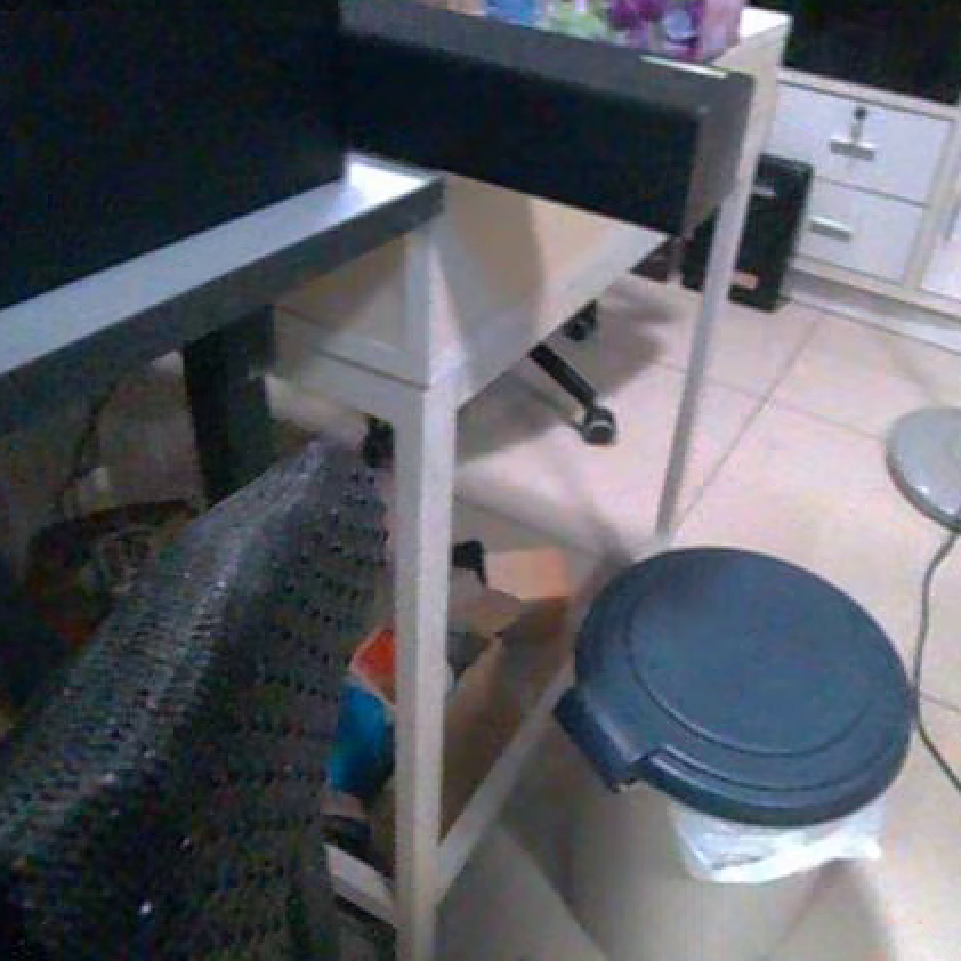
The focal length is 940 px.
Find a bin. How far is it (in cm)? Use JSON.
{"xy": [743, 697], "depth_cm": 67.2}
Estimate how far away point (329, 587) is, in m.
0.08
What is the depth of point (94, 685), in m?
0.06
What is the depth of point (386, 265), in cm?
43.4
